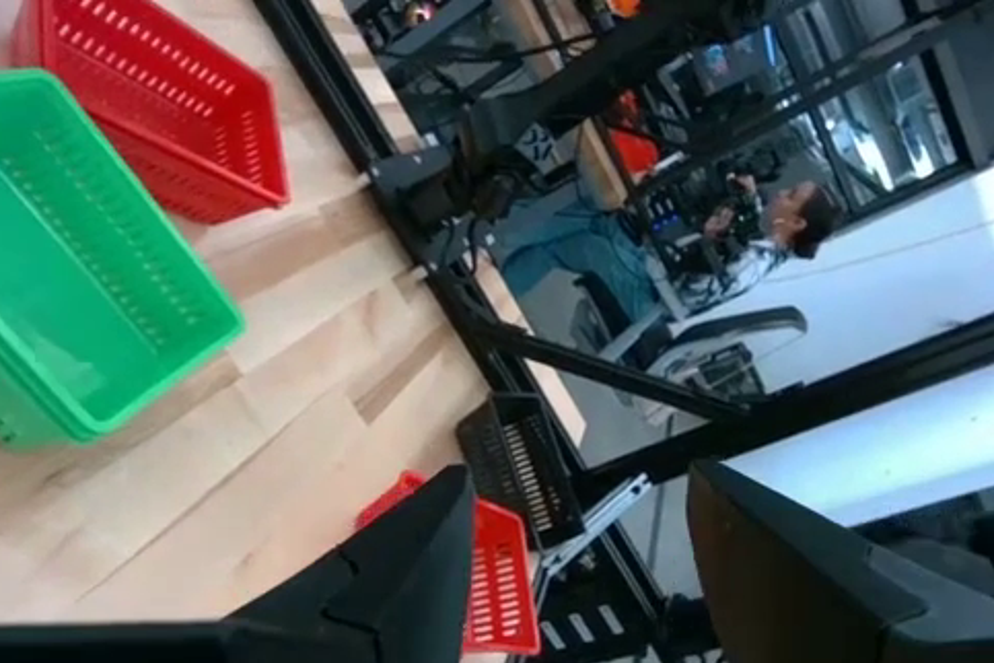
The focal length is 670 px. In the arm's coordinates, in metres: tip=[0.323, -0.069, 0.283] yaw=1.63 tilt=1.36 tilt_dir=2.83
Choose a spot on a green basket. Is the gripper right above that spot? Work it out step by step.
Green basket: at (33, 281)
Where the gripper would land: left of the image
Gap right in the image ~ -0.041 m (as if seen from straight overhead; perspective puts the point's pixel right of the landing spot)
Gap up in the image ~ 0.211 m
Image right, in the arm's axes = (cos(yaw), sin(yaw)) = (cos(1.63), sin(1.63)) = (-0.059, 0.998)
Image up, in the arm's axes = (-sin(yaw), cos(yaw)) = (-0.998, -0.059)
Move = gap right * image right + gap up * image up = -0.041 * (-0.059, 0.998) + 0.211 * (-0.998, -0.059) = (-0.208, -0.053) m
Goal = tip + move = (0.323, -0.069) + (-0.208, -0.053) = (0.115, -0.122) m
Length of the move = sqrt((-0.208)**2 + (-0.053)**2) = 0.215 m
Lined up (within 0.02 m)? 0.215 >= 0.02, so no
